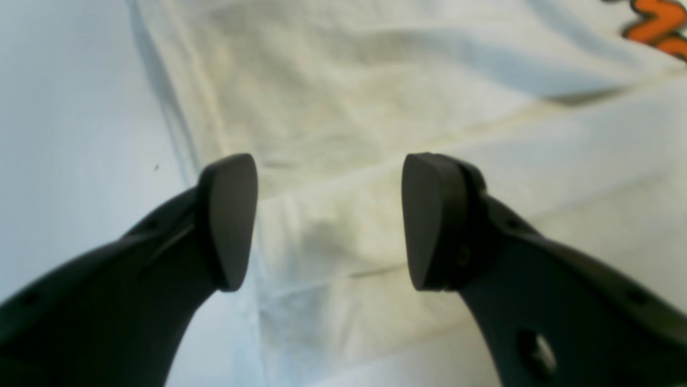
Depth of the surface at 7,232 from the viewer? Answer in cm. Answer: 16.7 centimetres
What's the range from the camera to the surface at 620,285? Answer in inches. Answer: 2.2 inches
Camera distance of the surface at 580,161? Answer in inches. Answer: 6.4 inches
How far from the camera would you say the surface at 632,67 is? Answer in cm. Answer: 16.9 centimetres
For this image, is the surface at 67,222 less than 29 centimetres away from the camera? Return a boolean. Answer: True
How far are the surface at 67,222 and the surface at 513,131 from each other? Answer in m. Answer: 0.238 metres
